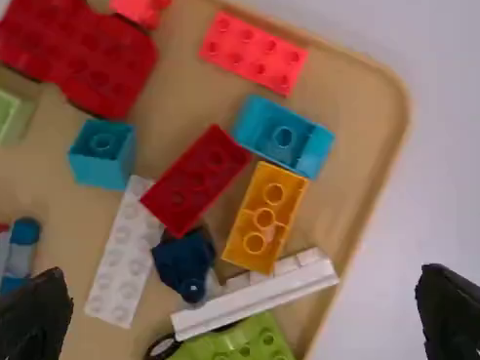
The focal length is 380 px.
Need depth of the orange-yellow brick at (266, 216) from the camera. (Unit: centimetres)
23.4
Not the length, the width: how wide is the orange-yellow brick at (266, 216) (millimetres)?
33
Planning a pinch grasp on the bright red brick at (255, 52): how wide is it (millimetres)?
33
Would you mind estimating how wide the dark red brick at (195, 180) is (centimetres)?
3.3
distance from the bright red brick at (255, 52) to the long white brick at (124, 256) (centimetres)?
15.6
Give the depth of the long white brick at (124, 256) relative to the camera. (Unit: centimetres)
24.6
